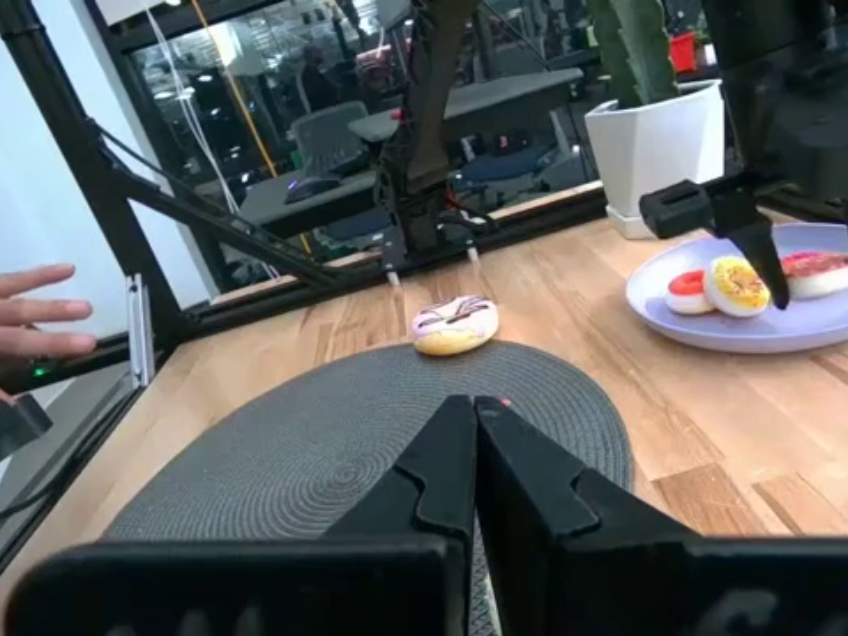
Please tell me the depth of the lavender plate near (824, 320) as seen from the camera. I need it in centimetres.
39.0
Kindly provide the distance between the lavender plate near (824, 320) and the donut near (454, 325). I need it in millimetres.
268
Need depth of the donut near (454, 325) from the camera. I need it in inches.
19.5
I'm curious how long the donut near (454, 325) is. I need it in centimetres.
7.8
